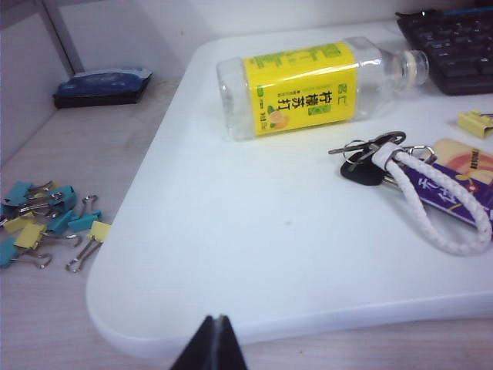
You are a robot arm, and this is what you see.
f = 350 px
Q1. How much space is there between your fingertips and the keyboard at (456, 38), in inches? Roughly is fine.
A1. 15in

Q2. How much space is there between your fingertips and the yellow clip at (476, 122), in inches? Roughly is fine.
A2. 10in

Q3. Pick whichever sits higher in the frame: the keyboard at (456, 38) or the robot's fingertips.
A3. the keyboard at (456, 38)

